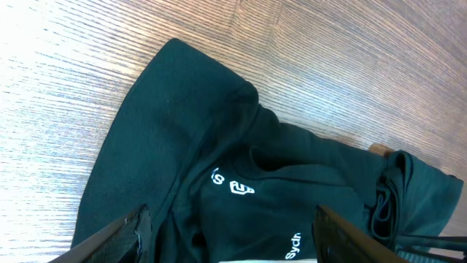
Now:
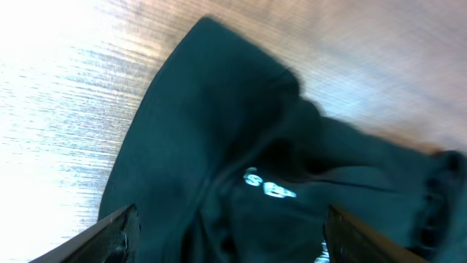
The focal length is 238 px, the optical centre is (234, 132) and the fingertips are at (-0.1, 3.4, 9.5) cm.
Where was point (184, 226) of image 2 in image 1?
[158, 224]
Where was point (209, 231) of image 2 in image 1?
[181, 228]
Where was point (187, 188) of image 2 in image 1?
[160, 190]
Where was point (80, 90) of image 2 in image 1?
[61, 104]
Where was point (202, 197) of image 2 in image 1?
[173, 197]
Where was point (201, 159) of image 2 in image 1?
[172, 163]
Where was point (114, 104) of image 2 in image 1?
[92, 116]
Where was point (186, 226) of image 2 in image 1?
[160, 224]
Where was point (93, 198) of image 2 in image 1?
[72, 202]
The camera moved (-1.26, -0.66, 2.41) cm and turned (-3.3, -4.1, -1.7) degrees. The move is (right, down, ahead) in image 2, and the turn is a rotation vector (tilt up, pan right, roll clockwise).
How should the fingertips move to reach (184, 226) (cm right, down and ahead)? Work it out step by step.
In image 1: (158, 224)
Lens distortion: small
Corrected for the turn = (158, 224) rotated by (3.3, 4.1, 1.7) degrees = (175, 205)
Parallax in y = 205 - 226 = -21 px
Pixels from centre = 205 - 132 = 73 px
Depth = (focal length * move down - pixels from centre * move ahead) / parallax = (238 * (-0.66) - 73 * 2.41) / (-21) = (-157.08 - 175.93) / (-21) = -333.01 / (-21) = 15.9 cm
Right of the camera = (x - centre x) * depth / focal length = (184 - 234) * 15.9 / 238 = -3.3 cm
Down from the camera = (y - centre y) * depth / focal length = (226 - 132) * 15.9 / 238 = 6.3 cm
Offset = (right, down, depth) - fingertips = (-3.3, 6.3, 15.9) - (-0.1, 3.4, 9.5) = (-3.2, 2.9, 6.4) cm
Would the fingertips close on that exact spot? no
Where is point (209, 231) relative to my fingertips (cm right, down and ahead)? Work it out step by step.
In image 1: (181, 228)
Lens distortion: small
Corrected for the turn = (181, 228) rotated by (3.3, 4.1, 1.7) degrees = (197, 210)
Parallax in y = 210 - 231 = -21 px
Pixels from centre = 210 - 132 = 78 px
Depth = (focal length * move down - pixels from centre * move ahead) / parallax = (238 * (-0.66) - 78 * 2.41) / (-21) = (-157.08 - 187.98) / (-21) = -345.06 / (-21) = 16.4 cm
Right of the camera = (x - centre x) * depth / focal length = (209 - 234) * 16.4 / 238 = -1.7 cm
Down from the camera = (y - centre y) * depth / focal length = (231 - 132) * 16.4 / 238 = 6.8 cm
Offset = (right, down, depth) - fingertips = (-1.7, 6.8, 16.4) - (-0.1, 3.4, 9.5) = (-1.6, 3.4, 6.9) cm
Would the fingertips close on that exact spot? no
